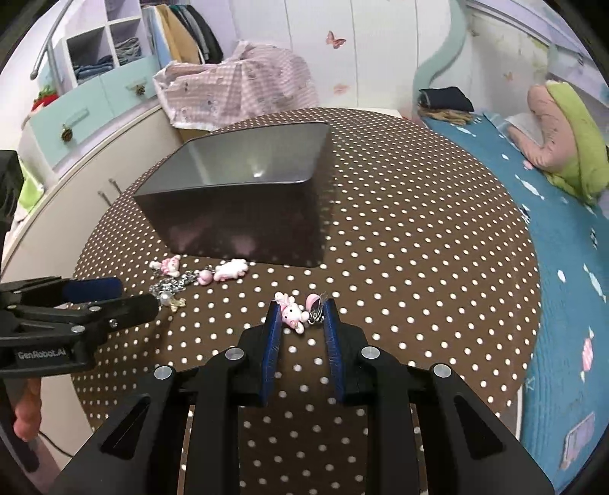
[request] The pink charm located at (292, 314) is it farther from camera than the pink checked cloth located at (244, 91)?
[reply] no
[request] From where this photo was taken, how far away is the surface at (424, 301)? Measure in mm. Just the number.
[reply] 132
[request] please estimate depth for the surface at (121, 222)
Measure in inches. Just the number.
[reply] 10.1
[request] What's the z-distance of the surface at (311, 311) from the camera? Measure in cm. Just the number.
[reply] 13.0
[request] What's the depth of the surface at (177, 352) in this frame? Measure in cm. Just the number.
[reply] 13.3
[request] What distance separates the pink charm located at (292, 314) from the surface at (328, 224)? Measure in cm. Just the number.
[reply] 7.9
